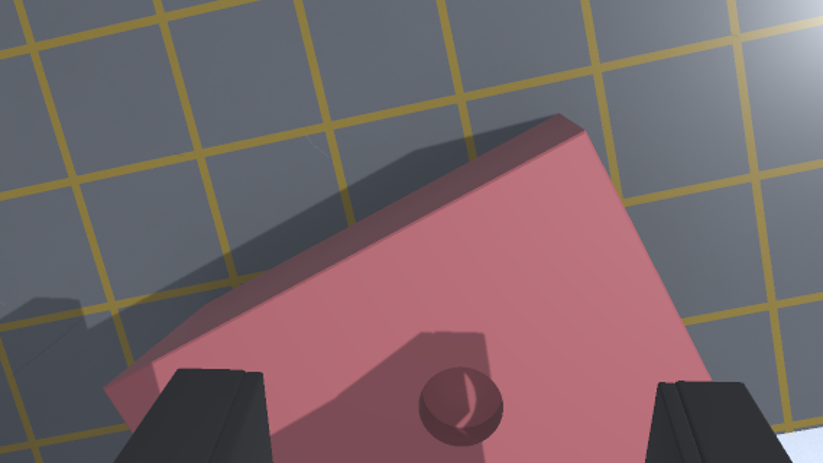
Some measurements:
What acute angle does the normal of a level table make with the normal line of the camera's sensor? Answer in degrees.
Approx. 12 deg

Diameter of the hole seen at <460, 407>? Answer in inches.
Approx. 0.7 inches

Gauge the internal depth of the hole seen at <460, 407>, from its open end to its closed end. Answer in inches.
Approx. 0.4 inches

